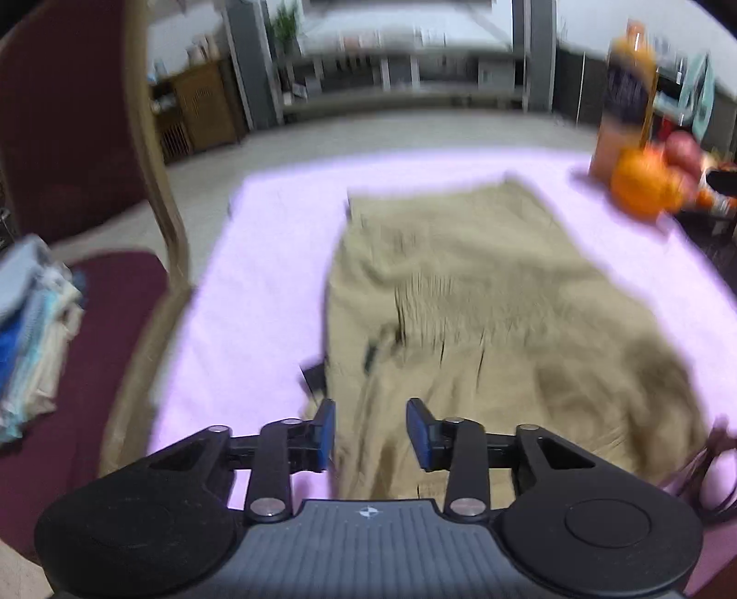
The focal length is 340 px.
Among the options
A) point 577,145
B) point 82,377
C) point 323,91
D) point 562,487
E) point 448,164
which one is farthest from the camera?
point 323,91

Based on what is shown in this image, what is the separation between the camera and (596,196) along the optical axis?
0.400 meters

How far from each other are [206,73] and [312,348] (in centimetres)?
205.1

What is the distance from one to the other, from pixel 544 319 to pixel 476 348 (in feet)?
0.211

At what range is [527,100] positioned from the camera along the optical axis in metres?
1.744

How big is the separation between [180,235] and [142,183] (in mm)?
85

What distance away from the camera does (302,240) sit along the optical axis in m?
0.373

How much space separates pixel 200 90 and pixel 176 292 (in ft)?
6.294

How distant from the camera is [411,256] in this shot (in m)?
0.312

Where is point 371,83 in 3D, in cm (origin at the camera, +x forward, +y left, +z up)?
(175.5, -1.7, 152.8)

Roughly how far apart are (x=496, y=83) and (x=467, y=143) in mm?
811

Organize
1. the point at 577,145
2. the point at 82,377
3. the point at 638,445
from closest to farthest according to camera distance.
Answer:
the point at 638,445
the point at 82,377
the point at 577,145

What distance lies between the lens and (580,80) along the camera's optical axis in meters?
1.416

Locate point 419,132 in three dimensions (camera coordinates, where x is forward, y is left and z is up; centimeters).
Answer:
(158.0, -26.3, 102.0)

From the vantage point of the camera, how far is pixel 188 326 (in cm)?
30.7

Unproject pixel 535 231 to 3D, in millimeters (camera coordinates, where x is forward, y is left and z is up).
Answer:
(334, -182, 106)

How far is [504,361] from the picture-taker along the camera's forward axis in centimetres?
23.1

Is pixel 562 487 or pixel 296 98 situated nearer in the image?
pixel 562 487

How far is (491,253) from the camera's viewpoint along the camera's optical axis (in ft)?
1.001

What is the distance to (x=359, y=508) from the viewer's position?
62mm

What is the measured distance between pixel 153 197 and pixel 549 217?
466mm

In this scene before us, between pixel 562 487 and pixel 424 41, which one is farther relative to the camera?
pixel 424 41

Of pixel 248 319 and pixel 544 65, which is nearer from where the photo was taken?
pixel 248 319
